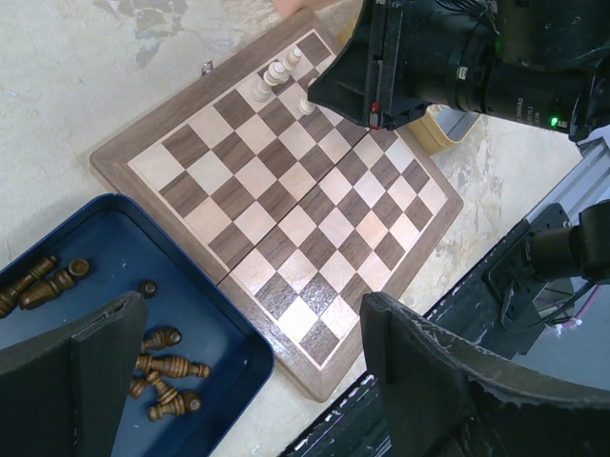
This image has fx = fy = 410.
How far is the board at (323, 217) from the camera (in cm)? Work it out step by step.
Actual size ≈ 28.5 cm
Edge pixels: (195, 83), (399, 296)
Apparent size = √((399 - 195)² + (296 - 83)²) = 295 px
Distance = focal length · actual size / apparent size = 410 · 28.5 / 295 = 39.6 cm
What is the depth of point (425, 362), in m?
0.092
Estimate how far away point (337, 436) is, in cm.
38.3
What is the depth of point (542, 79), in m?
0.212
